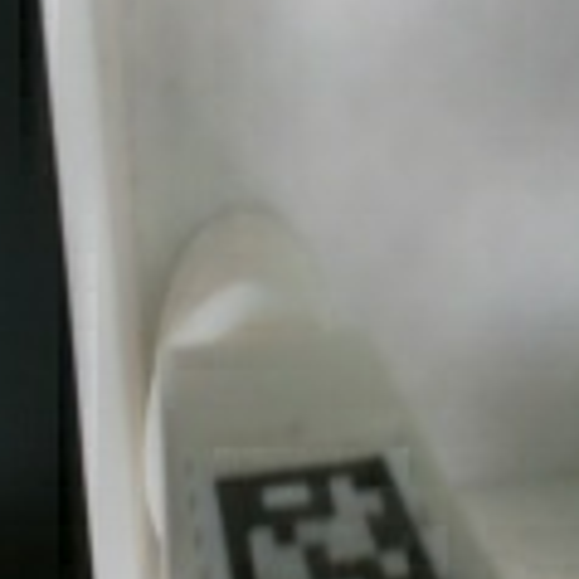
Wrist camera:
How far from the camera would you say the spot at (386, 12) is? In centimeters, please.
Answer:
Somewhere near 13.8 cm.
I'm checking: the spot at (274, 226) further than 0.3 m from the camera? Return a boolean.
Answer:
False
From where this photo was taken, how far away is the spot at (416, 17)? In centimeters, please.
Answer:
Approximately 13.9 cm.
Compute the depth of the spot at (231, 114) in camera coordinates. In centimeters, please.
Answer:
Roughly 13.9 cm.
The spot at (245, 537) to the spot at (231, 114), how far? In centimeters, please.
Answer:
Close to 6.5 cm.
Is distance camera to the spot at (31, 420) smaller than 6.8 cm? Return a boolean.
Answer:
False
